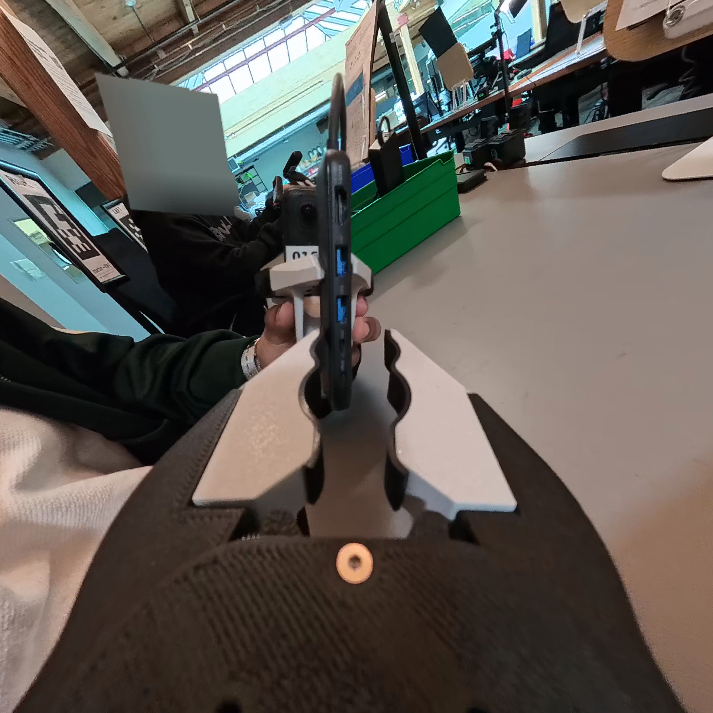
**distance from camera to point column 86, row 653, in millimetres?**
43 mm

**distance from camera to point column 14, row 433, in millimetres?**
215 mm

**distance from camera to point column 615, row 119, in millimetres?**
551 mm

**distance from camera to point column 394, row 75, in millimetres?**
1386 mm

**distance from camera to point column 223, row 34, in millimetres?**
4542 mm

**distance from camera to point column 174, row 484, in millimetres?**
66 mm

